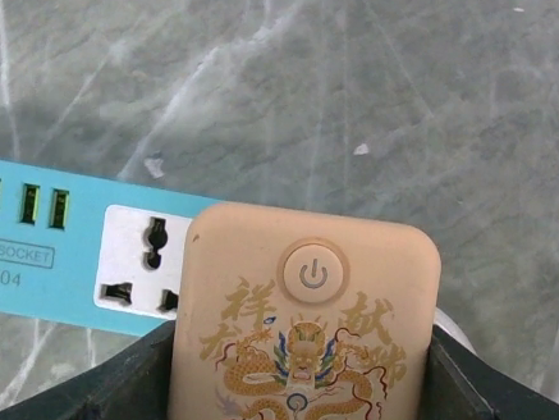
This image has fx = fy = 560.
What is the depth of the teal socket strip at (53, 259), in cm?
18.4
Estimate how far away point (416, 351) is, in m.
0.119
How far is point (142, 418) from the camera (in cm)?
11.3
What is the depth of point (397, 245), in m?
0.117
